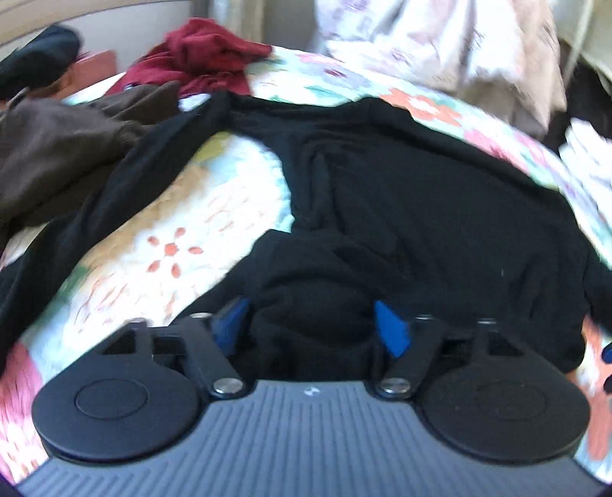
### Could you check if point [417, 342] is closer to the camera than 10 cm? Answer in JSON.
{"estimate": true}

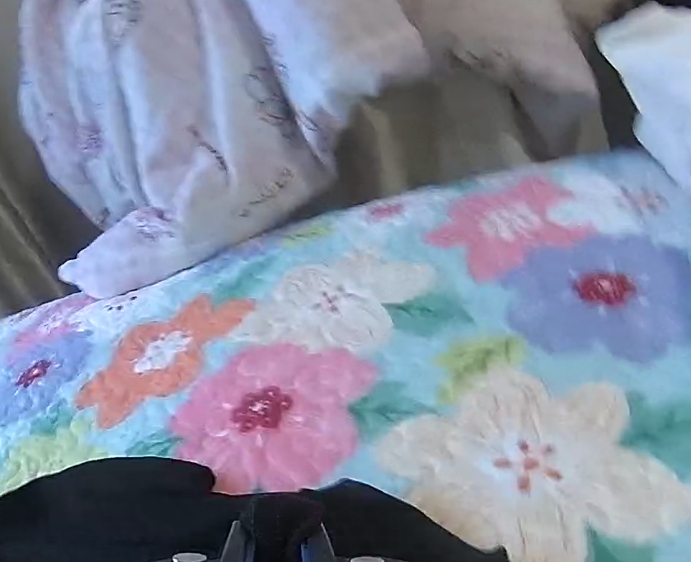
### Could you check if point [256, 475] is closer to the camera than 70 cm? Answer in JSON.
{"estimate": true}

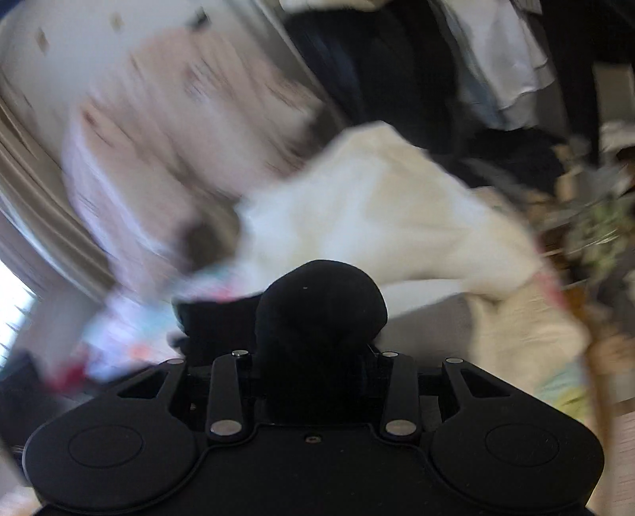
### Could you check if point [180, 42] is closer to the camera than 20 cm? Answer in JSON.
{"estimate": false}

